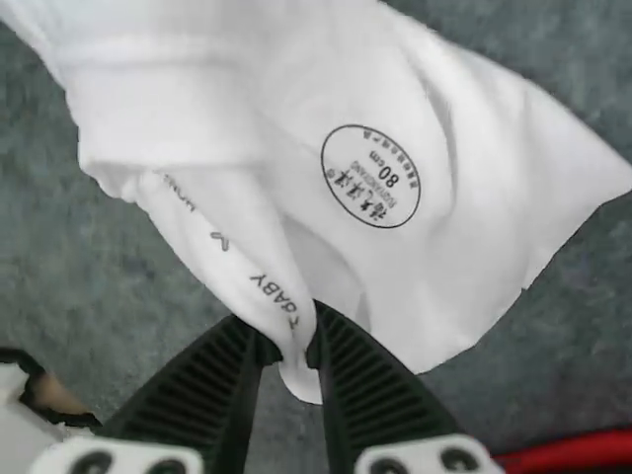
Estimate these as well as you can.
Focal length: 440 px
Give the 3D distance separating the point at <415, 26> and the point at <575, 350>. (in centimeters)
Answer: My estimate is 14.8 cm.
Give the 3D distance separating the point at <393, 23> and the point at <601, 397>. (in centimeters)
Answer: My estimate is 18.5 cm.
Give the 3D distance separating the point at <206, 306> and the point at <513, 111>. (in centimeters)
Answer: My estimate is 14.5 cm.
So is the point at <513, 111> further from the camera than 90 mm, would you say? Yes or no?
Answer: Yes
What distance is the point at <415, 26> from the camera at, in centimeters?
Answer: Roughly 12.9 cm from the viewpoint.
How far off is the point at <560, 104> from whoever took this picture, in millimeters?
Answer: That's 137 mm.
